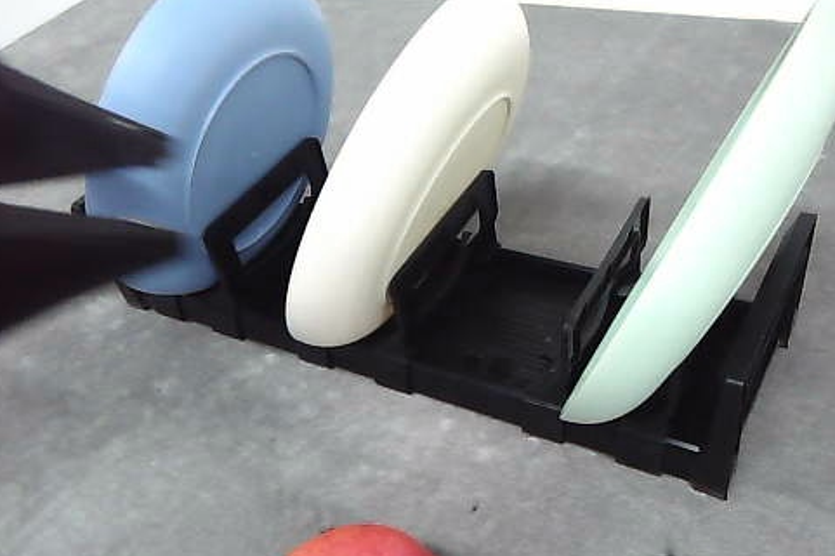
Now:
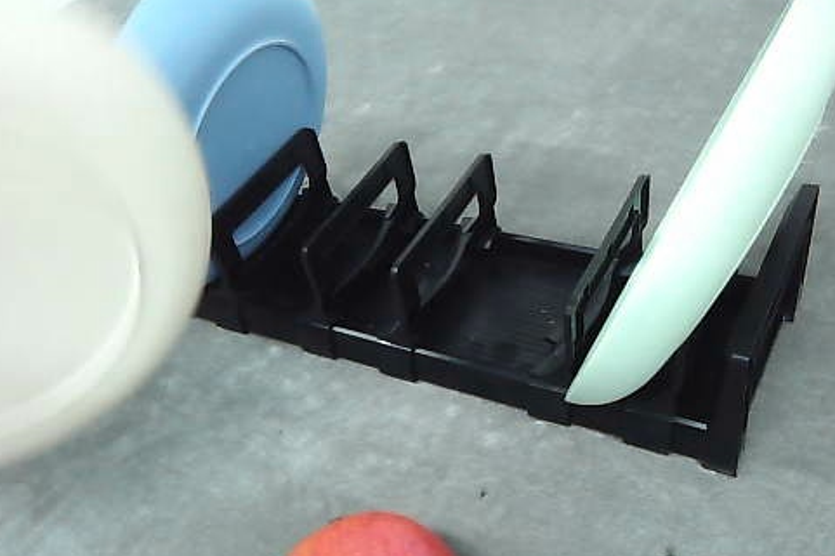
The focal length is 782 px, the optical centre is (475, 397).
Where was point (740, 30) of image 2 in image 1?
[742, 57]
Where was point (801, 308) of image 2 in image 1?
[794, 335]
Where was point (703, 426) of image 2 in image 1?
[696, 448]
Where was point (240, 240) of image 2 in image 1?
[241, 247]
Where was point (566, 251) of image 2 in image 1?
[565, 269]
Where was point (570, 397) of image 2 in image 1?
[565, 414]
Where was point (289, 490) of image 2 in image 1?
[280, 499]
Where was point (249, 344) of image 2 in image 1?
[245, 351]
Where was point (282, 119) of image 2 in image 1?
[286, 128]
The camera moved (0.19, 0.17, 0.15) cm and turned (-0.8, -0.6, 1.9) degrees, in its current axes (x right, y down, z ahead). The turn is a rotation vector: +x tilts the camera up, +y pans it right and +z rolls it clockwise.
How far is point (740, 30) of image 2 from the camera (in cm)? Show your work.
In image 1: (742, 57)
Lens distortion: small
Corrected for the turn = (742, 57) rotated by (0.8, 0.6, -1.9) degrees = (741, 34)
Parallax in y = 34 − 30 = 4 px, too small to triangulate
Estimated depth ≈ 61.8 cm
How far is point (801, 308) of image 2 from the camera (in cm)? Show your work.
In image 1: (794, 335)
Lens distortion: small
Corrected for the turn = (794, 335) rotated by (0.8, 0.6, -1.9) degrees = (802, 313)
Parallax in y = 313 − 308 = 5 px, too small to triangulate
Estimated depth ≈ 42.1 cm
